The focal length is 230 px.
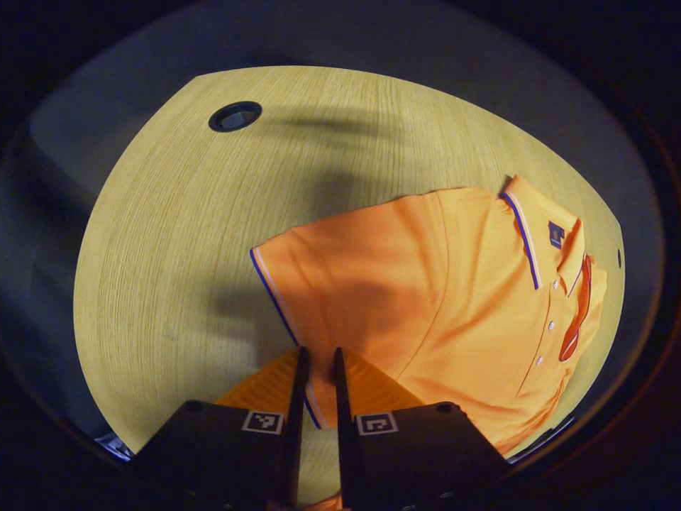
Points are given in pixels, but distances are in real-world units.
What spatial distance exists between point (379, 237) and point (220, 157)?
0.149 m

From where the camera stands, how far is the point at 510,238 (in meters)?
0.157

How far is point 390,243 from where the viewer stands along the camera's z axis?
15.1 cm

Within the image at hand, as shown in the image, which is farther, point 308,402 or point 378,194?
point 378,194

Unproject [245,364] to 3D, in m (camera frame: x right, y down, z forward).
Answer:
(-0.062, 0.083, 0.125)

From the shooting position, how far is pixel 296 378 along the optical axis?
0.320 ft

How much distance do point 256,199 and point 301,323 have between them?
10.3 centimetres

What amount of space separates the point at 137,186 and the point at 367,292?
9.11 inches

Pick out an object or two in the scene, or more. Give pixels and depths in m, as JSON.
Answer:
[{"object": "wooden table", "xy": [184, 233], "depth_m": 0.138}, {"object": "sleeve cuff", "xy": [278, 305], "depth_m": 0.136}, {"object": "polo shirt", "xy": [433, 299], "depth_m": 0.145}]

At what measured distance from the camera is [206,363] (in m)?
0.121

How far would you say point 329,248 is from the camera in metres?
0.147

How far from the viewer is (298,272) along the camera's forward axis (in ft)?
0.463

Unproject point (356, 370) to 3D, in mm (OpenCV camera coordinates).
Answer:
(10, 71, 110)

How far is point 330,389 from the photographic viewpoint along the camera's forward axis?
12.5cm

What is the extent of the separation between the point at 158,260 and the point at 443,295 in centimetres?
21.2

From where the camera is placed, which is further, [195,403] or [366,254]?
[366,254]

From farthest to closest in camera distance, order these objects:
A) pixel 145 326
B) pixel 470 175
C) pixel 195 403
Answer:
pixel 470 175, pixel 145 326, pixel 195 403

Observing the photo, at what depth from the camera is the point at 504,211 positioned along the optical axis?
162 mm
